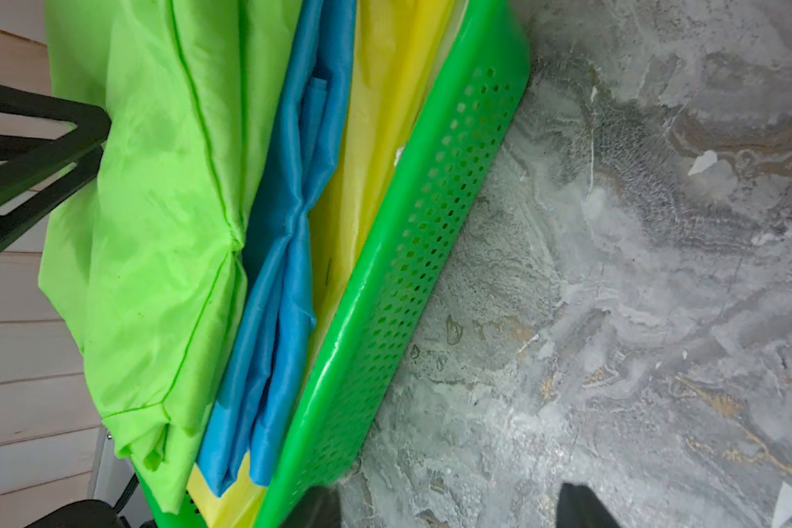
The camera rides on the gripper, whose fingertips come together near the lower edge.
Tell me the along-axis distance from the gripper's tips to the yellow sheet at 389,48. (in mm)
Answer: Approximately 144mm.
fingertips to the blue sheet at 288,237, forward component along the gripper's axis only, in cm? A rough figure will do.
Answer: Something like 11cm.
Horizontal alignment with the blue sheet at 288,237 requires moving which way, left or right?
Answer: I'd say left.
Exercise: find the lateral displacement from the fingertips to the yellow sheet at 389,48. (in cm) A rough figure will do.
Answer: From here, 3cm left.
